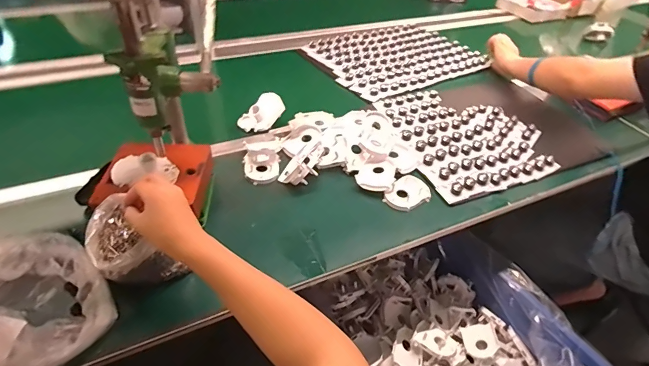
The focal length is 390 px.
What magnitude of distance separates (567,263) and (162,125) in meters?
1.085

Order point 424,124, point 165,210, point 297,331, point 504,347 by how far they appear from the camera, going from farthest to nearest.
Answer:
point 424,124 → point 504,347 → point 165,210 → point 297,331

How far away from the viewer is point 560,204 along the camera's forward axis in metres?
1.012

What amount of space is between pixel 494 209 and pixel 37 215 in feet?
2.621

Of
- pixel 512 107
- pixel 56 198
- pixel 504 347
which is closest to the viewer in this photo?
pixel 56 198

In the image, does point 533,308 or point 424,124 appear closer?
point 533,308

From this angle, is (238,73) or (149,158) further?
(238,73)

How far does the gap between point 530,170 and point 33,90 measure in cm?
113.0

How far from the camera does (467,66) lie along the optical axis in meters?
1.140

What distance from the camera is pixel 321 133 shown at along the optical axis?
807 millimetres

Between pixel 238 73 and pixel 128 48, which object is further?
pixel 238 73

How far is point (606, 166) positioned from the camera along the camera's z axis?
2.701 ft

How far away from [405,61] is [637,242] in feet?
2.427

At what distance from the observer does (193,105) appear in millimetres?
1156

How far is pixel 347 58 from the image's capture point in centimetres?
114.7

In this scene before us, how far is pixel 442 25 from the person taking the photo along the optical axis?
145.4 cm

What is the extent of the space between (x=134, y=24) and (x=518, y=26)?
58.88 inches

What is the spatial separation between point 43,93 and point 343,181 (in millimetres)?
757

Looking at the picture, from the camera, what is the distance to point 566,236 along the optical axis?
1039 millimetres

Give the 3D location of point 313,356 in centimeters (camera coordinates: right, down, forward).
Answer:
(-1.0, 16.8, 36.7)

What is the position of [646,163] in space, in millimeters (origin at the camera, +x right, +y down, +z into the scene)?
(758, -44, 898)

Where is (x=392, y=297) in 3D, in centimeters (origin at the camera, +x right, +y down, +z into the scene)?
(14.2, 24.2, 79.8)

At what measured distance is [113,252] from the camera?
1.603ft
